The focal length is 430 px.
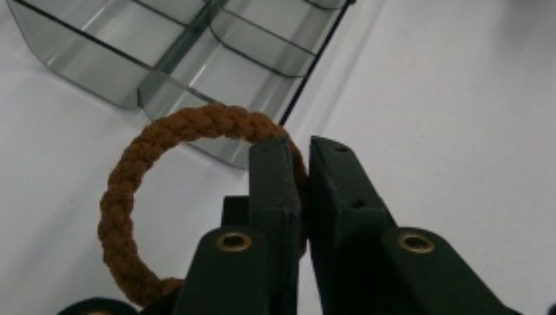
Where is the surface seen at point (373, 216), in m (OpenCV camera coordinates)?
(0.017, 0.010, 0.078)

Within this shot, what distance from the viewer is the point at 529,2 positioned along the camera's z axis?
0.310m

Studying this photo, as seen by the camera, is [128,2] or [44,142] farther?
[128,2]

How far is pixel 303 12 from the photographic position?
255mm

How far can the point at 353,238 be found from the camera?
0.078 meters

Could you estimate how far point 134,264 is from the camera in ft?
0.298

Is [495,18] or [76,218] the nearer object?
[76,218]

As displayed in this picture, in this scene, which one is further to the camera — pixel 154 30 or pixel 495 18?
pixel 495 18

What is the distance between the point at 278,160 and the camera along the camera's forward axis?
3.70 inches

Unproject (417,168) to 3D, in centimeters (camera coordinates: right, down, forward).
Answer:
(7.2, 0.6, 22.8)

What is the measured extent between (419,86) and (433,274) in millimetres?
205

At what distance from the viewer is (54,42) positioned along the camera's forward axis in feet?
0.577

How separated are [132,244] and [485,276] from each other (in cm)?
18.0

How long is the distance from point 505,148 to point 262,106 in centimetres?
13.9

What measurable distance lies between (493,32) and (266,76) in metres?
0.163

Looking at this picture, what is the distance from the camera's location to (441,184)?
0.746ft

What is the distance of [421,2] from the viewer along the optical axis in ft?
0.932
